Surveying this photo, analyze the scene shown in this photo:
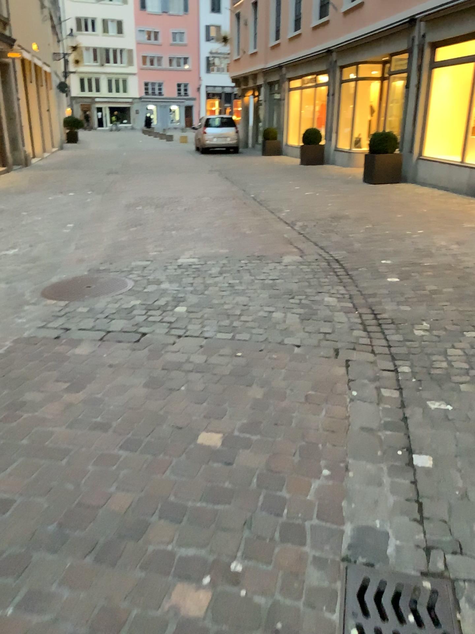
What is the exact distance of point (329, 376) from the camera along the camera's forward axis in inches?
112

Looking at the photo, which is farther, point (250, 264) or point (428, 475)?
point (250, 264)

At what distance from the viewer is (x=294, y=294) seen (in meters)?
4.18

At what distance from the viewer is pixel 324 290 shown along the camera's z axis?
4312 mm

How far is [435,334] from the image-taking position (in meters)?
3.41

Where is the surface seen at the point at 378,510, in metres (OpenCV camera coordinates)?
(0.50, 0.71, 1.87)

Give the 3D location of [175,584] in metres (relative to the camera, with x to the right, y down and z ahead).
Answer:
(-0.18, 0.80, 1.53)

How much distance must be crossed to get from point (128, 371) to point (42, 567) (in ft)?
4.37

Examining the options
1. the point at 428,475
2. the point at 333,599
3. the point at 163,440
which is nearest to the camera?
the point at 333,599

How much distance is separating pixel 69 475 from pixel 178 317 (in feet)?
5.84

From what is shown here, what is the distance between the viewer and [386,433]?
2.32 m

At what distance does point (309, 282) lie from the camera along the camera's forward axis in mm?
4492

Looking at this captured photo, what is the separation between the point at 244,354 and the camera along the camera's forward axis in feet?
10.1

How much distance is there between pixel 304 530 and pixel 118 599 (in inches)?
24.8

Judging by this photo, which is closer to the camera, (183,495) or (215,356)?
(183,495)

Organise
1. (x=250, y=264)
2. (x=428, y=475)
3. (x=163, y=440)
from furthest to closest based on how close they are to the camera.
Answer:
1. (x=250, y=264)
2. (x=163, y=440)
3. (x=428, y=475)

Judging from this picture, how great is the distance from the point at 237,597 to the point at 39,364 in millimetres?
1877

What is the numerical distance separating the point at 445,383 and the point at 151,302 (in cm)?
216

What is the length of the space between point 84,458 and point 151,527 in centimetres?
49

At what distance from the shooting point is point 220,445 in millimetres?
2188

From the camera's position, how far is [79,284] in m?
4.36

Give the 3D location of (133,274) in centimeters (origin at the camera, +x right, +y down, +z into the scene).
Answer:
(-90, -31, 462)

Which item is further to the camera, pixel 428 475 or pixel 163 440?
pixel 163 440
